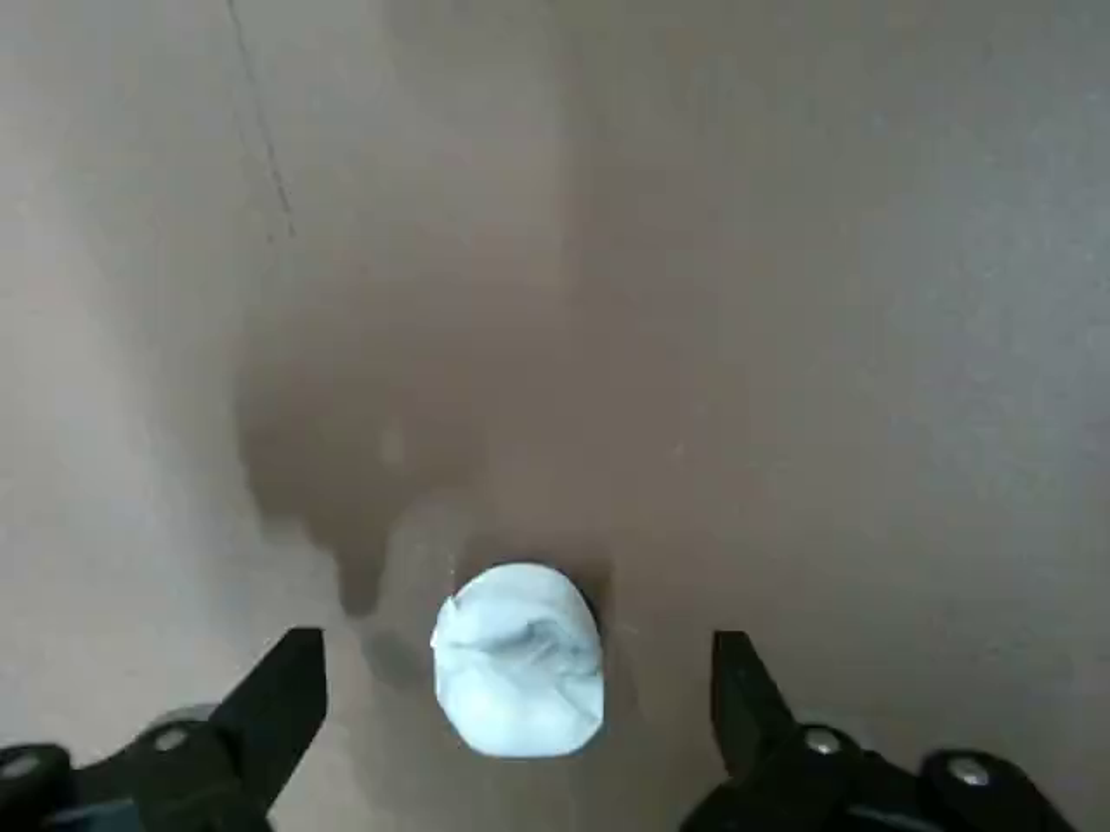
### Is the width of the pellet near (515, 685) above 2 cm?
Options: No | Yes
Yes

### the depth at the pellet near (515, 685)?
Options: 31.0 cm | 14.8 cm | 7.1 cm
14.8 cm

